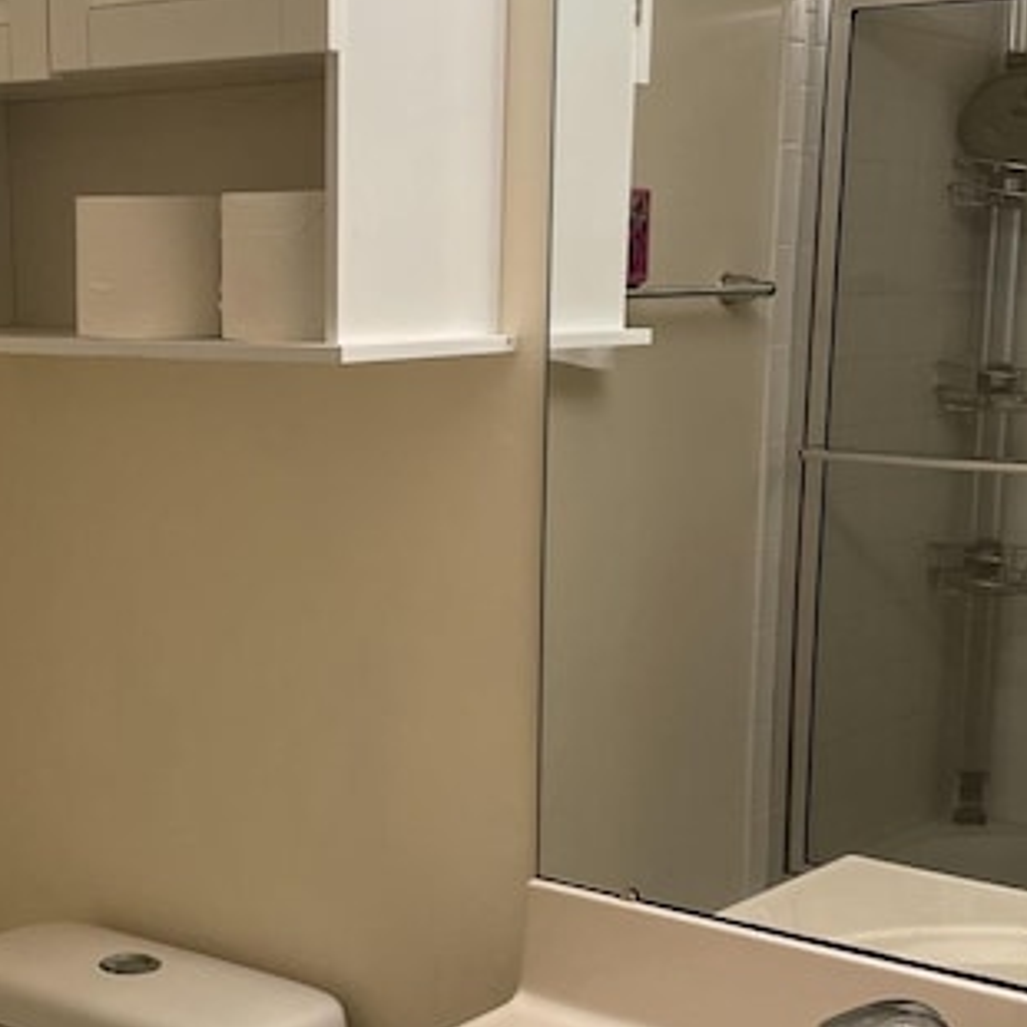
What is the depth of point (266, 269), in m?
1.519
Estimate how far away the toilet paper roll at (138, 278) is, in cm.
161.5
